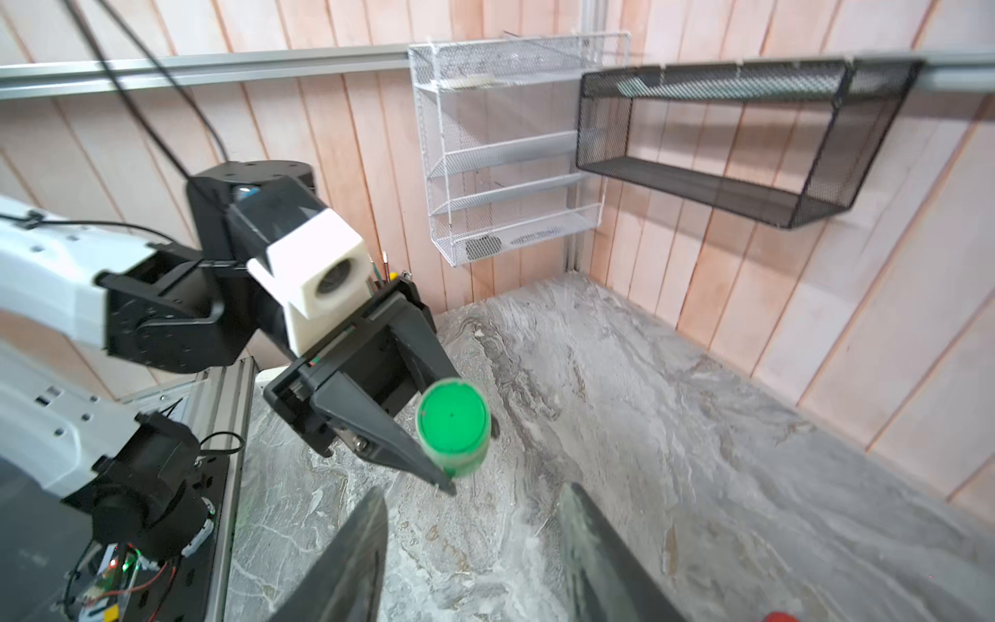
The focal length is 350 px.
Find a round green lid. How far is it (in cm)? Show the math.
Position in the image: (454, 415)
Endpoints: (417, 416), (488, 416)
Apparent span = 488 - 417 = 71 px
Real span: about 3.1 cm
Distance = focal length * real span / apparent span = 350 * 3.1 / 71 = 15.3 cm
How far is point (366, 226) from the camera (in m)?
0.671
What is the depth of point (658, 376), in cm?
54.5
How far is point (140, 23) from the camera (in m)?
0.445
